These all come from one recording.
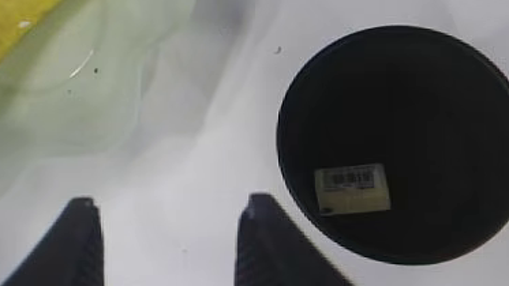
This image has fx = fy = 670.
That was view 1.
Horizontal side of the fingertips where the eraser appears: right
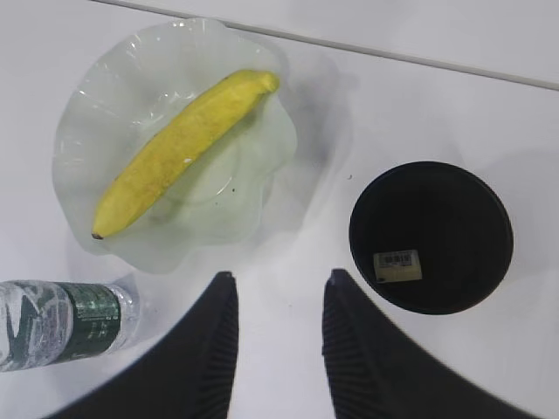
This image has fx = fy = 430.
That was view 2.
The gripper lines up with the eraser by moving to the right.
